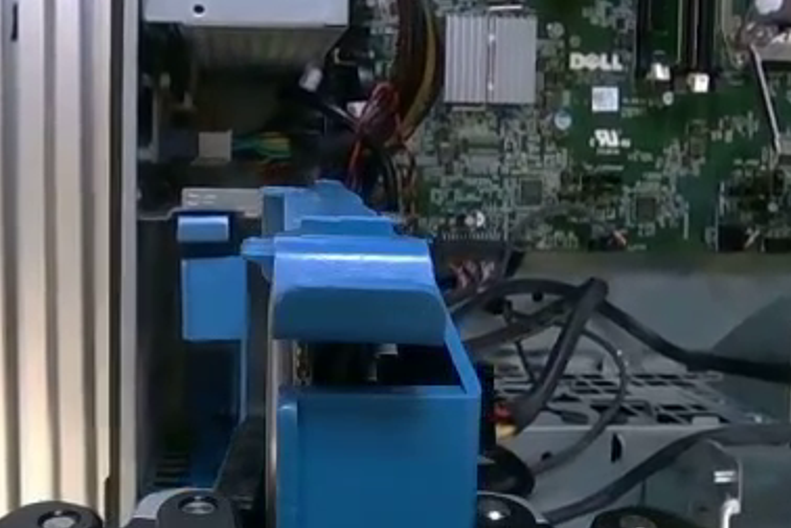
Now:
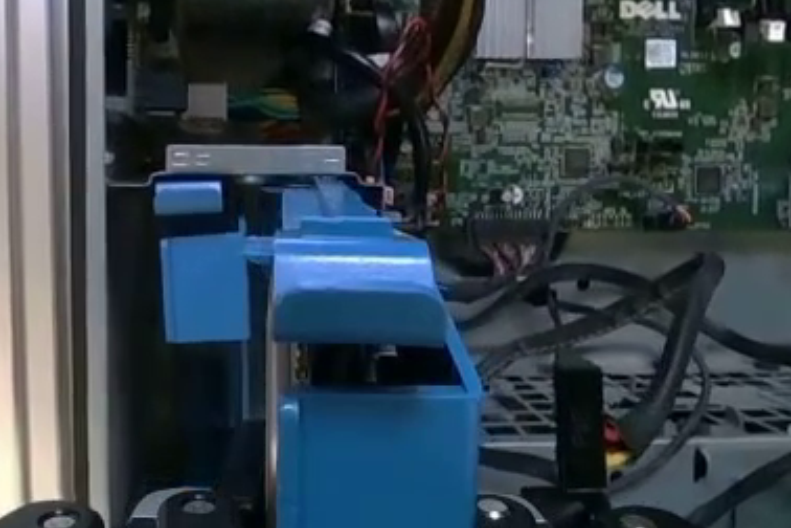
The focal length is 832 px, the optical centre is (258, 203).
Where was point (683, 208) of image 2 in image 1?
[620, 232]
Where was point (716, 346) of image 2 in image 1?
[650, 352]
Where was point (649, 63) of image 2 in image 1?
[595, 107]
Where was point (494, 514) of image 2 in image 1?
on the gripper
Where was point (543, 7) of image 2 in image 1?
[502, 59]
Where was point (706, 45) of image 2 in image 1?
[644, 92]
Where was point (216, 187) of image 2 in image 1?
[223, 221]
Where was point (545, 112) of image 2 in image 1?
[504, 148]
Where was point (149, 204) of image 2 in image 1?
[171, 234]
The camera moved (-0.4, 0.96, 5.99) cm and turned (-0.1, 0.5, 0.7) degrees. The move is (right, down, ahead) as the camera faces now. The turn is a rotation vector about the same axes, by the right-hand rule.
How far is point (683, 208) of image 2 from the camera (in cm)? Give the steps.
In image 1: (620, 232)
Lens distortion: small
Without the rotation = (620, 232) rotated by (0.1, -0.5, -0.7) degrees = (612, 226)
Disparity in x = 612 - 683 = -71 px
Pixels from centre = 612 - 258 = 354 px
Depth = (focal length * move right - pixels from centre * move ahead) / disparity = (832 * (-0.4) - 354 * 5.99) / (-71) = (-332.8 - 2120.46) / (-71) = -2453.26 / (-71) = 34.6 cm
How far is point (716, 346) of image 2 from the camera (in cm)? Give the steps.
In image 1: (650, 352)
Lens distortion: small
Without the rotation = (650, 352) rotated by (0.1, -0.5, -0.7) degrees = (643, 345)
Disparity in x = 643 - 716 = -73 px
Pixels from centre = 643 - 258 = 385 px
Depth = (focal length * move right - pixels from centre * move ahead) / disparity = (832 * (-0.4) - 385 * 5.99) / (-73) = (-332.8 - 2306.15) / (-73) = -2638.95 / (-73) = 36.1 cm
